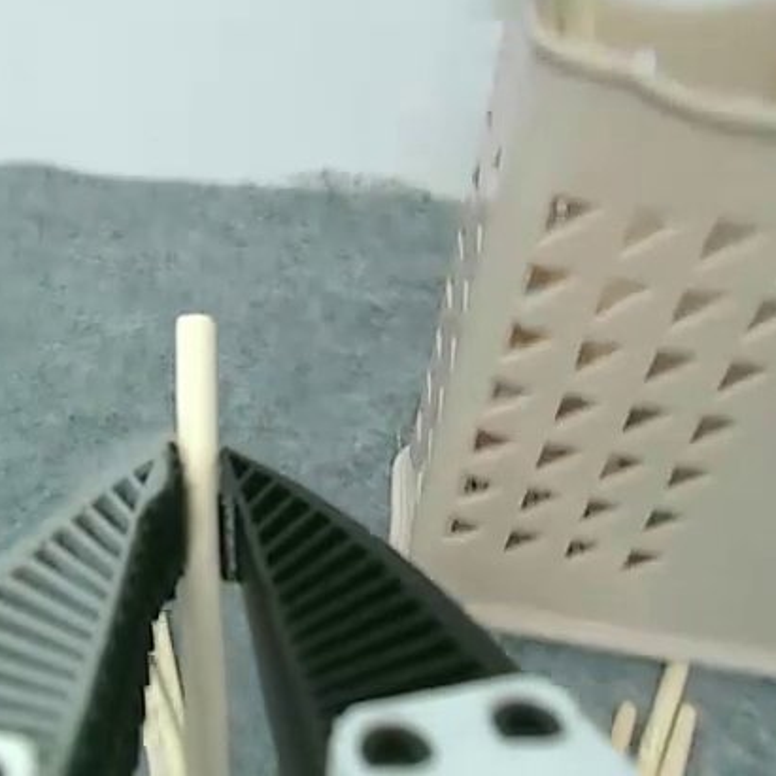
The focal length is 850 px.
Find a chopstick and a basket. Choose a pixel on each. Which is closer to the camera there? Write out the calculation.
Chopstick: pixel (199, 495), depth ≈ 13.0 cm
Basket: pixel (657, 382), depth ≈ 18.7 cm
Compare the depths: 13.0 < 18.7
Closer: chopstick
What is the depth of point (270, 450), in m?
0.29
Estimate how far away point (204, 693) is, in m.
0.14
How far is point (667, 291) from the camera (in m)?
0.17
